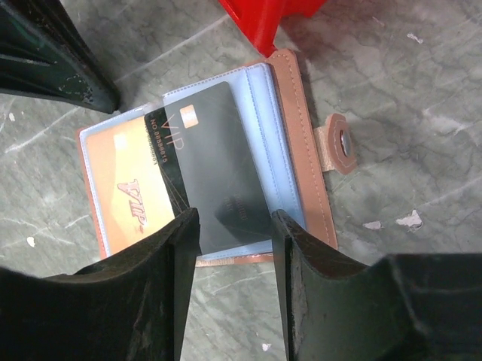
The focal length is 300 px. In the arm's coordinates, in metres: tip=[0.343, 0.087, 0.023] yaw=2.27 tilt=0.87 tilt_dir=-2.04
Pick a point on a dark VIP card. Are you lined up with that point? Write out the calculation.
Dark VIP card: at (196, 133)
Going straight down, the gripper lands at: (244, 209)
Offset right in the image ≈ -0.027 m
Offset up in the image ≈ 0.040 m
Image right, in the arm's axes = (cos(yaw), sin(yaw)) = (cos(2.27), sin(2.27)) = (-0.644, 0.765)
Image up, in the arm's axes = (-sin(yaw), cos(yaw)) = (-0.765, -0.644)
Move = offset right * image right + offset up * image up = -0.027 * (-0.644, 0.765) + 0.040 * (-0.765, -0.644) = (-0.013, -0.046) m
Goal = tip + move = (0.343, 0.087) + (-0.013, -0.046) = (0.330, 0.041) m
Distance to move = sqrt((-0.013)^2 + (-0.046)^2) = 0.048 m
Lined up (within 0.02 m)? 0.048 >= 0.02, so no
